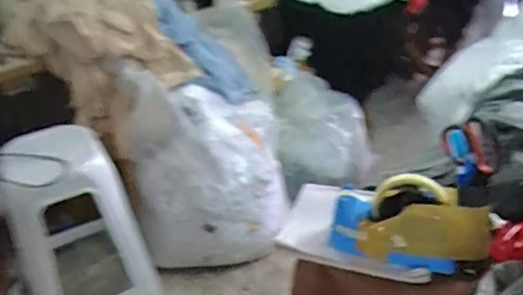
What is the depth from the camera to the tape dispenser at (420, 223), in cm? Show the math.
Opposite edges: (336, 204), (491, 237)
Real span across the view ≈ 19.7 cm
Apparent span = √((491 − 336)² + (237 − 204)²) = 158 px
Focal length ≈ 490 px
Distance = focal length × real span ÷ apparent span = 490 × 19.7 ÷ 158 = 61.1 cm
